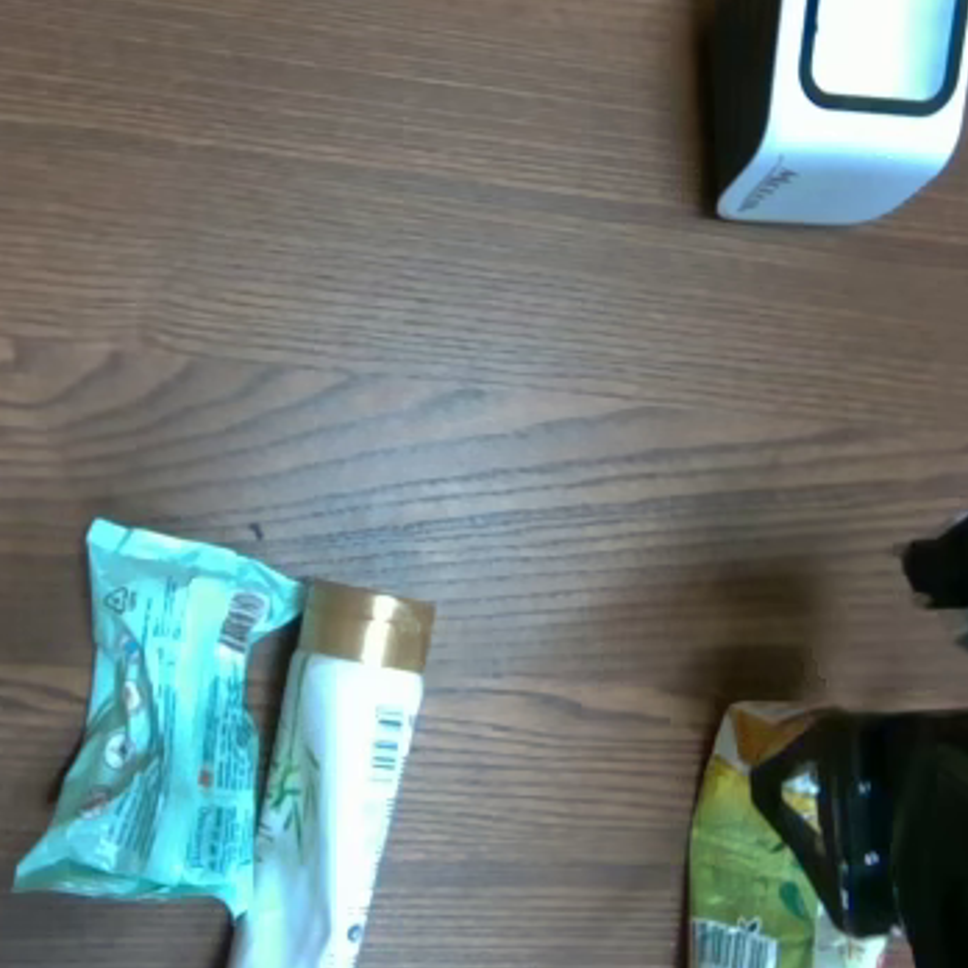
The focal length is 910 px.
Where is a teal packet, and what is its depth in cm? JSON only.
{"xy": [146, 838], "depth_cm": 30.0}
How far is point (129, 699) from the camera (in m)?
0.31
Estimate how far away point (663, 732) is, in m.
0.38
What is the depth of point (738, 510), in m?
0.40
